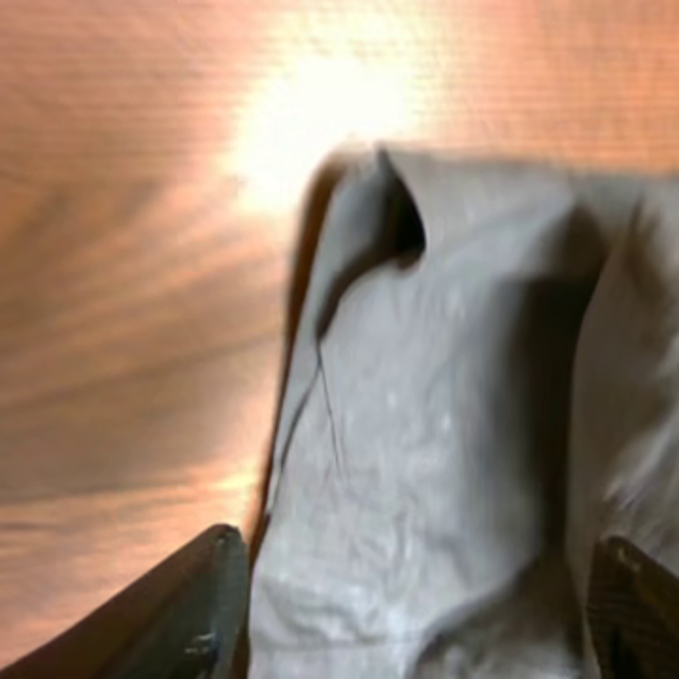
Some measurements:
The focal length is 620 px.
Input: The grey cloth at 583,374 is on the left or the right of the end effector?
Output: In this image, the grey cloth at 583,374 sits on the gripper's right.
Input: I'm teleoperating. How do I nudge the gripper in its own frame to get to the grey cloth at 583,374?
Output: The TCP reaches the grey cloth at 583,374 after a tool-frame translation of 0.073 m to the right, 0.062 m down and 0.169 m forward.
